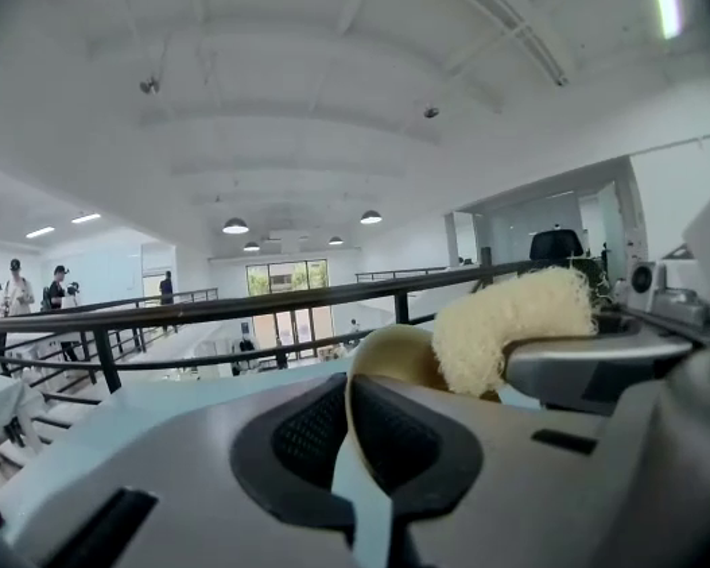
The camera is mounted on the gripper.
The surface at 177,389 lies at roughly 0.53 m from the camera.
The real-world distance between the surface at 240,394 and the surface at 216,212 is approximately 6.51 m.
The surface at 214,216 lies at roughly 5.39 m from the camera.
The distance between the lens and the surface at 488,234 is 5.37 m.
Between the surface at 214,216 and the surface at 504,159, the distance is 7.59 m.
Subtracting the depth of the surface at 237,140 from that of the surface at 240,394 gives -2.49 m.
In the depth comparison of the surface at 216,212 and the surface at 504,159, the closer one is the surface at 504,159.
